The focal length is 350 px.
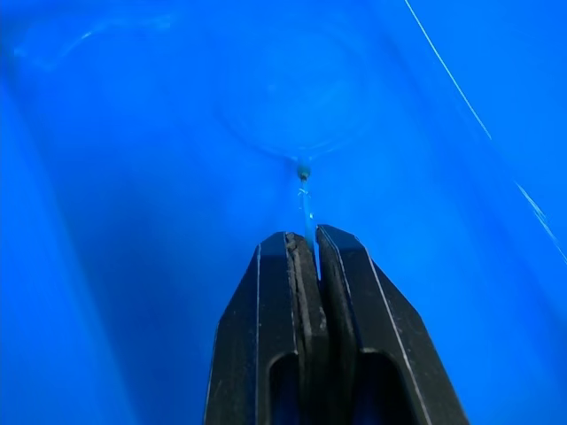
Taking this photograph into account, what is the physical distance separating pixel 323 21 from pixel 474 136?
0.087 m

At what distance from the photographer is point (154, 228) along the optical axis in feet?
0.396

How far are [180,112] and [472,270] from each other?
0.444ft

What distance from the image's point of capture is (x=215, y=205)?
0.422 ft

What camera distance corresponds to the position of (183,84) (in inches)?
5.53

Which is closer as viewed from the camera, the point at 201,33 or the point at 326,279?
the point at 326,279

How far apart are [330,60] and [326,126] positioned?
0.108 ft

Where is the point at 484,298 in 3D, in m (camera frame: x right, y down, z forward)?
(0.082, 0.036, 0.141)

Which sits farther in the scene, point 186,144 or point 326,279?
point 186,144

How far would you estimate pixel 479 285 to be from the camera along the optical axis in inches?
5.61

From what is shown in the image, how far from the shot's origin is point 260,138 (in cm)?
14.0

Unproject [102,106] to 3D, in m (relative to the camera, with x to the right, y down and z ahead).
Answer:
(-0.069, -0.040, 0.132)

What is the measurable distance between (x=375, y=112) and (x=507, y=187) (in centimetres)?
6.7

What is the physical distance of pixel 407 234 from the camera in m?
0.144

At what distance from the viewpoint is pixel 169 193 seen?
0.127 m

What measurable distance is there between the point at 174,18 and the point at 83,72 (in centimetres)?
4.3

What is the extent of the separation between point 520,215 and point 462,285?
0.137ft

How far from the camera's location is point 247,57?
14.8 centimetres

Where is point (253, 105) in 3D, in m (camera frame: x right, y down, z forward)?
(-0.012, -0.043, 0.143)

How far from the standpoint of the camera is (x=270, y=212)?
5.18 inches
